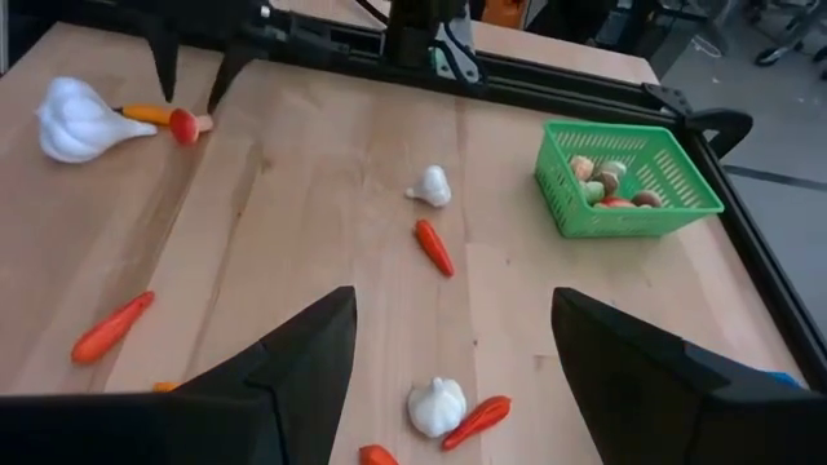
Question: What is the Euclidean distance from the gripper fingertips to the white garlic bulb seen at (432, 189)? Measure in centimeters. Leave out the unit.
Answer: 26.6

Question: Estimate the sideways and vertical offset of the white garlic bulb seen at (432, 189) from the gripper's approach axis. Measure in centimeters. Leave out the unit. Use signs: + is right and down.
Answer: (0.5, 3.7)

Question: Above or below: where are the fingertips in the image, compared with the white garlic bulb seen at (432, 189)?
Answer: below

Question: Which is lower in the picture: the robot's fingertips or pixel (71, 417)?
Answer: pixel (71, 417)

